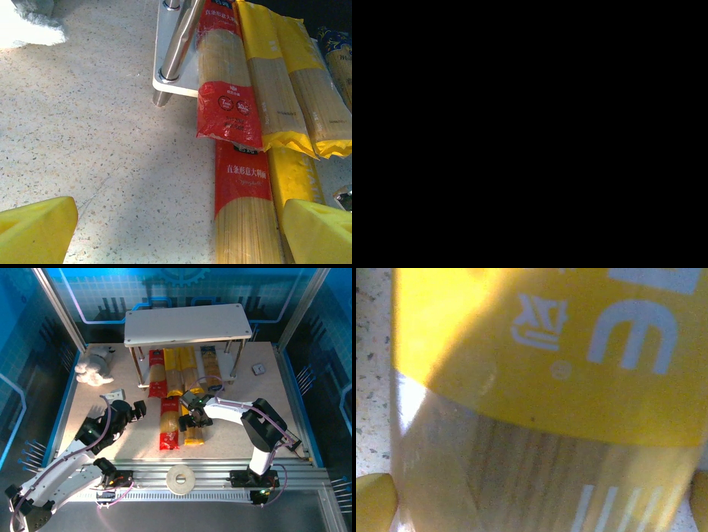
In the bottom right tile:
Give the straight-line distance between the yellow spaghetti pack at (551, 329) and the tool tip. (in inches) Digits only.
2.2
